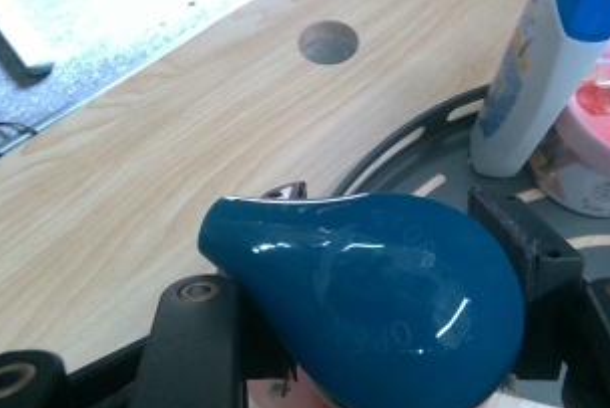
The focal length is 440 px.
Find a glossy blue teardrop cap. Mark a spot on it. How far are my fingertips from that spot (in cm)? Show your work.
Where the fingertips would meet: at (384, 234), depth: about 11.4 cm
Glossy blue teardrop cap: at (374, 276), depth: about 7.3 cm
Ahead = object depth - fingertip depth = 7.3 - 11.4 = -4.1 cm
Right of the fingertips: about -0.5 cm
Down from the fingertips: about 0.4 cm
Straight-line distance = sqrt(ahead^2 + right^2 + down^2) = sqrt((-4.1)^2 + (-0.5)^2 + 0.4^2) = 4.1 cm
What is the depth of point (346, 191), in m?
0.29
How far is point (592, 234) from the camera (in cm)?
28.6
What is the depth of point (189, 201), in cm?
29.9
